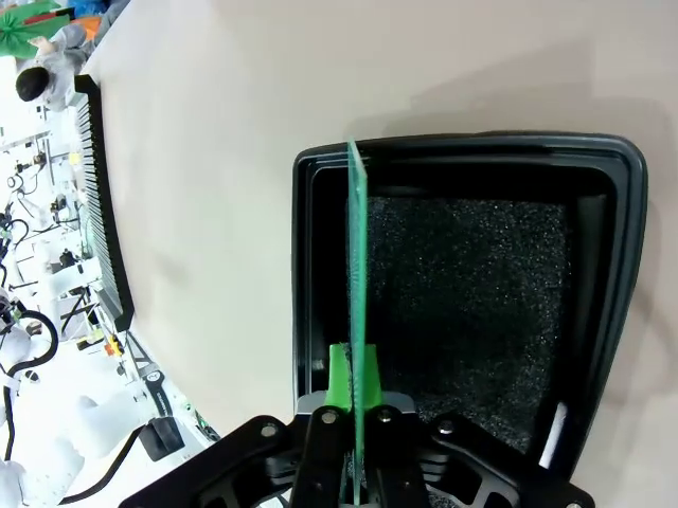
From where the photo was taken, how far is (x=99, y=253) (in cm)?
70.4

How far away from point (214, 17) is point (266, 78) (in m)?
0.091

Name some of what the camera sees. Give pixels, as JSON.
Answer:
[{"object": "PCB", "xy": [356, 316]}]

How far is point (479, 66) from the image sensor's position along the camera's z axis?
123 millimetres

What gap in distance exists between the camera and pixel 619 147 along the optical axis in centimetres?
7.7

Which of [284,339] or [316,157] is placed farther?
[284,339]

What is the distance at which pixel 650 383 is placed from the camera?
10.3 cm

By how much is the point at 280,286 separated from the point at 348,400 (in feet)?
0.506

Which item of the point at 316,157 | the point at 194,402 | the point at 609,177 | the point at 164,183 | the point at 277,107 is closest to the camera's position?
the point at 609,177

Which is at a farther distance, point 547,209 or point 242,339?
point 242,339

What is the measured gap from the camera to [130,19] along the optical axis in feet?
1.181

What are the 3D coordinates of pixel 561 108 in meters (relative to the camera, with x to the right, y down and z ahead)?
(0.075, -0.052, 0.107)

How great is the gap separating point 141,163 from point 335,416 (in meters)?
0.429

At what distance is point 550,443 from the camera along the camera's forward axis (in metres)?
0.122

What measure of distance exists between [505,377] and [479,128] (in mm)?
98

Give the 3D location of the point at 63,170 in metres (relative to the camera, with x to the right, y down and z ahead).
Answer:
(-2.882, -0.949, 3.133)

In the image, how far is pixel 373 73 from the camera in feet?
0.519

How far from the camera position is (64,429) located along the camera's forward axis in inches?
27.08
